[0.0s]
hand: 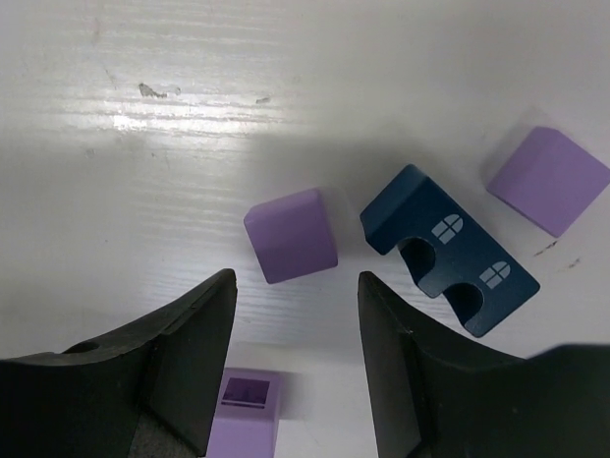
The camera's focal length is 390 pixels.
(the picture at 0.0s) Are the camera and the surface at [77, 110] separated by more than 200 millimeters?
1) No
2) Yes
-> 1
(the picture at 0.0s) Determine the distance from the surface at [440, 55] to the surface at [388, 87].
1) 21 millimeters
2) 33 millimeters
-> 1
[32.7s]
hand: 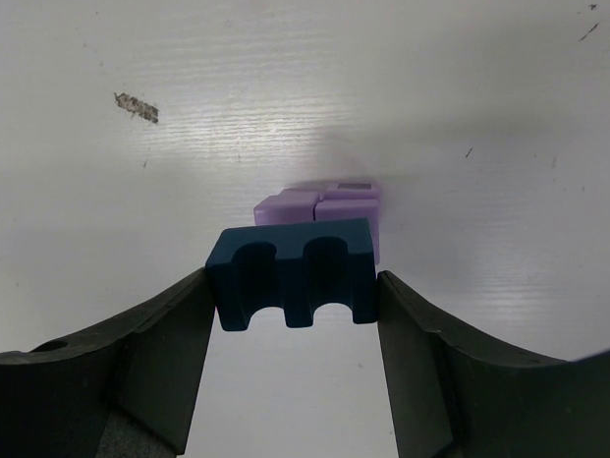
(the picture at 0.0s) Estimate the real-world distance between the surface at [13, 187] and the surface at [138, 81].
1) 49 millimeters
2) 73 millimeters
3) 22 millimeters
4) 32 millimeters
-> 2
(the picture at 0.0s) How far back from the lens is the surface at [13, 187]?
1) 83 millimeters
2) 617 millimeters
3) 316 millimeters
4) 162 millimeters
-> 4
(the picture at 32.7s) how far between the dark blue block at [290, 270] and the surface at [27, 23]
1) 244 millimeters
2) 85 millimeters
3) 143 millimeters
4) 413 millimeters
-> 1
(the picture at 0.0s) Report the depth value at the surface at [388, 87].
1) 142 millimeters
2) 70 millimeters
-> 1
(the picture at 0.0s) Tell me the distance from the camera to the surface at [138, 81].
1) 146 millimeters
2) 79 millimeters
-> 1
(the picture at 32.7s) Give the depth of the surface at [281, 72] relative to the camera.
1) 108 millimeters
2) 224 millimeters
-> 2
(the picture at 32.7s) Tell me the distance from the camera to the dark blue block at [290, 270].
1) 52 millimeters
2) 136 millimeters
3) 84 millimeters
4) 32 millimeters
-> 2
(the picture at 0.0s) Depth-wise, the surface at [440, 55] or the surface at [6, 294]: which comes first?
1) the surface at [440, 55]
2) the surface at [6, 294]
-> 1
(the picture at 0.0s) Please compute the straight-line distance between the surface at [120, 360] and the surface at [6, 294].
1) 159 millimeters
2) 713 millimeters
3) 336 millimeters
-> 1
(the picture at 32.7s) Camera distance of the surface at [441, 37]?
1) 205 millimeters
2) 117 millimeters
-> 1
